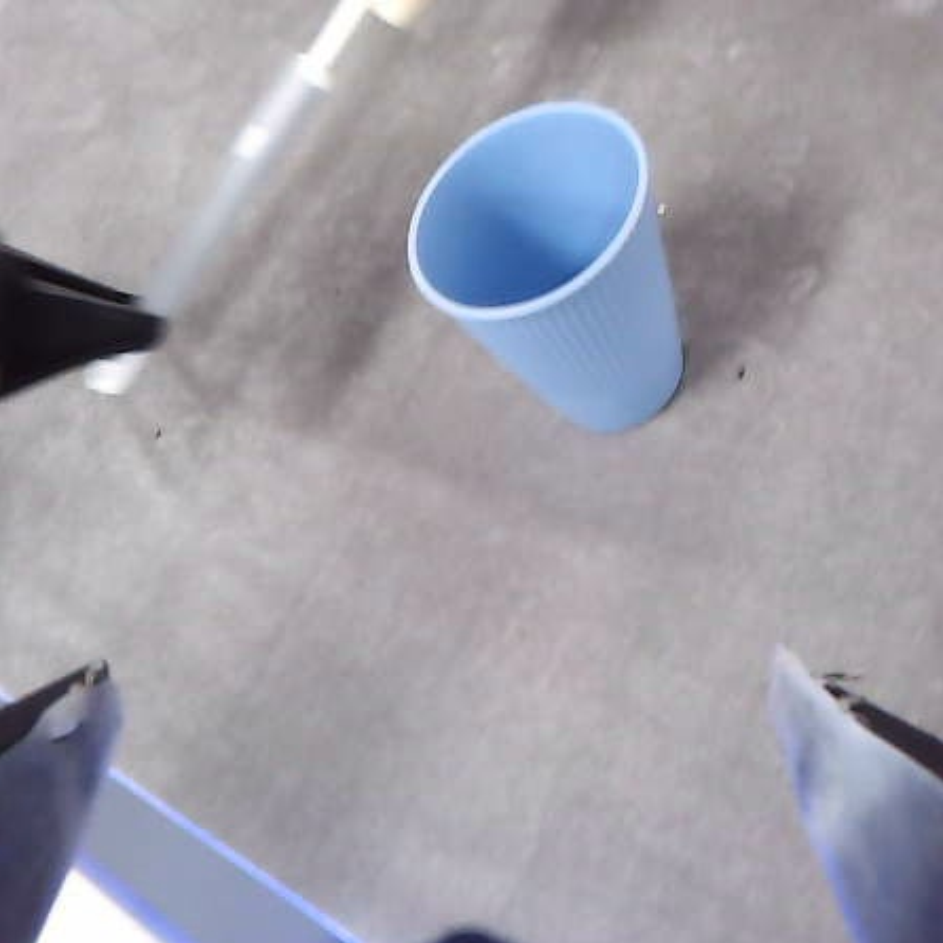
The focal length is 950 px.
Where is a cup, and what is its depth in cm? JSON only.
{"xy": [533, 227], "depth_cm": 36.1}
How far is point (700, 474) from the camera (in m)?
0.365
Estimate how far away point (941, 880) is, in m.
0.095
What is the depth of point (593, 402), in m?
0.361
